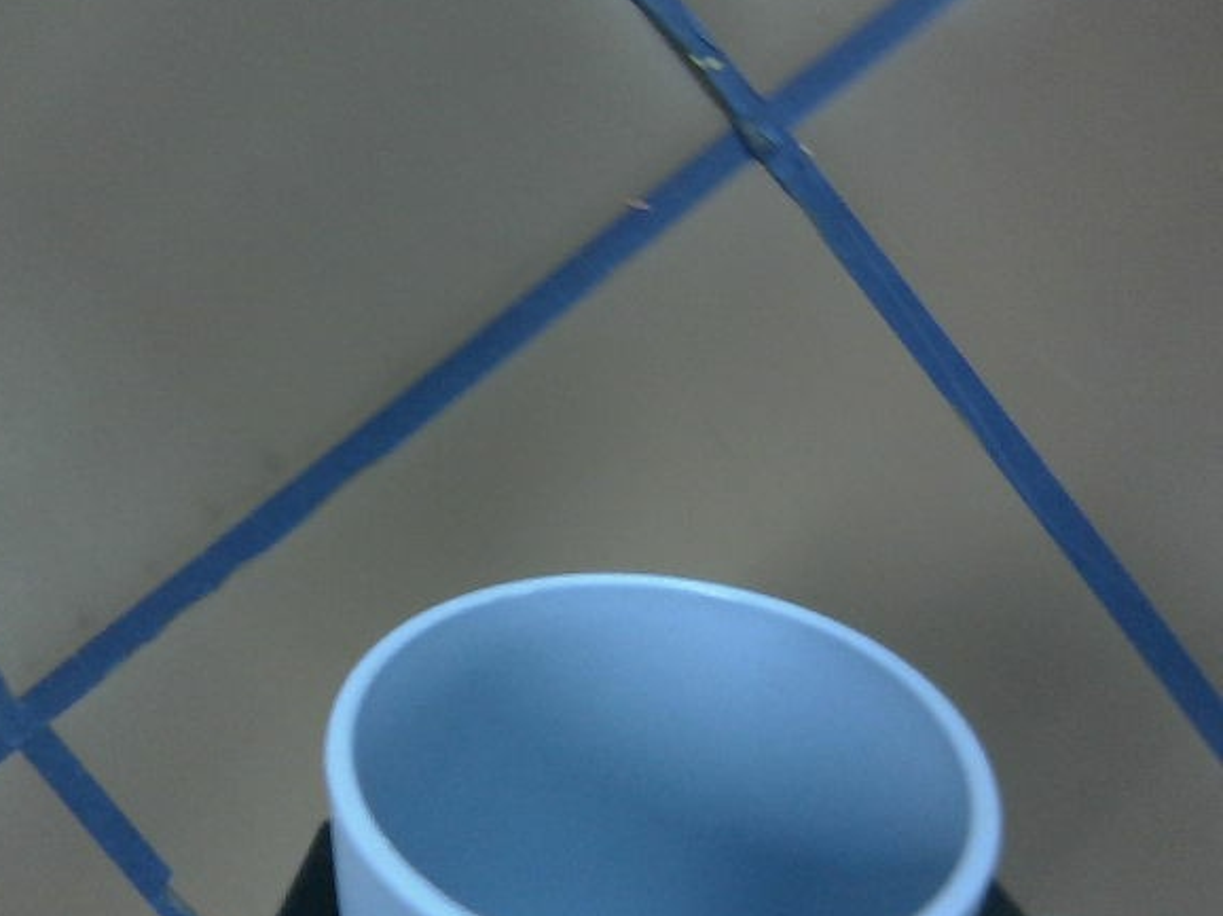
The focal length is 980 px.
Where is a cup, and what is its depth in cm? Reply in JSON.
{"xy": [618, 788], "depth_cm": 16.4}
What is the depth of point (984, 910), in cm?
11.8
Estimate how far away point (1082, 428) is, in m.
0.247
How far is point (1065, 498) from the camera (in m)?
0.248
